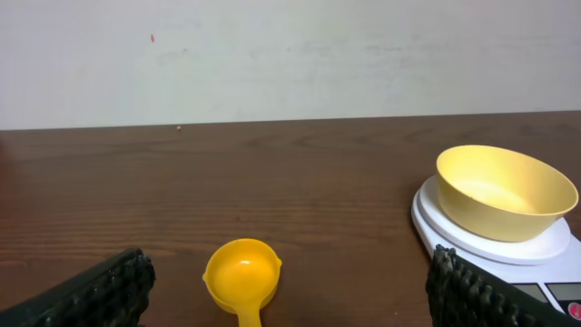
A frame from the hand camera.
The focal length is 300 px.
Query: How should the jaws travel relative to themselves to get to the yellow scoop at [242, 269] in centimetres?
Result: left 4.7 centimeters / down 14.3 centimeters / forward 13.8 centimeters
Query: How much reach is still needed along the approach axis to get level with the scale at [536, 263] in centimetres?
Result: 12.8 centimeters
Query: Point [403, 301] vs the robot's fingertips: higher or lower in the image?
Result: lower
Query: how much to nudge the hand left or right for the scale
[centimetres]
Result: right 22.1 centimeters
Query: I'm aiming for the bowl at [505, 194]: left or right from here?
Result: right
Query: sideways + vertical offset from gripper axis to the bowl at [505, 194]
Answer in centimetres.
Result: right 23.5 centimeters / down 10.0 centimeters
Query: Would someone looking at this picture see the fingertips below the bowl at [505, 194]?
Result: yes
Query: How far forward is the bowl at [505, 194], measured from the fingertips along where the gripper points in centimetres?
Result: 20.5 centimeters
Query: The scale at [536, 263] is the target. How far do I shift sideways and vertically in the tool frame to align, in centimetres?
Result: right 22.1 centimeters / down 12.6 centimeters
